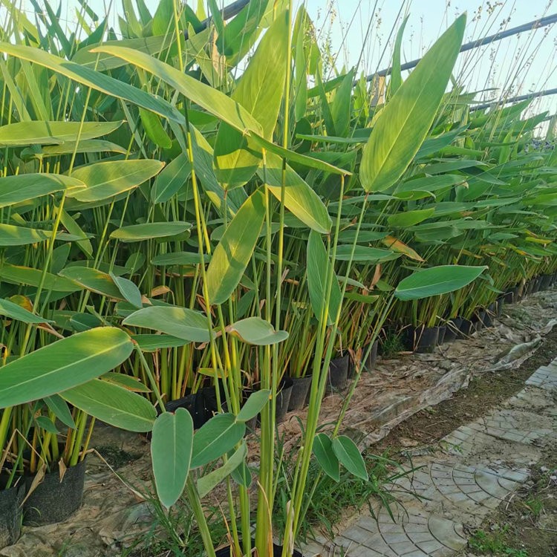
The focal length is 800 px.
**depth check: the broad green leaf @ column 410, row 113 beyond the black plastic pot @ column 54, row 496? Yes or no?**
No.

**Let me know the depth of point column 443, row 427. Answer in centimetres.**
Looks like 344 centimetres.

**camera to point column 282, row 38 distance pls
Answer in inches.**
The depth is 69 inches.

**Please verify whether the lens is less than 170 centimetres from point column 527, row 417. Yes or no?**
No.

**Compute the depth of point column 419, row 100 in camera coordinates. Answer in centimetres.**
Its depth is about 189 centimetres.

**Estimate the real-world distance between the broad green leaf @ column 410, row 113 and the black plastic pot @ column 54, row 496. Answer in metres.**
Looks like 1.62 metres.

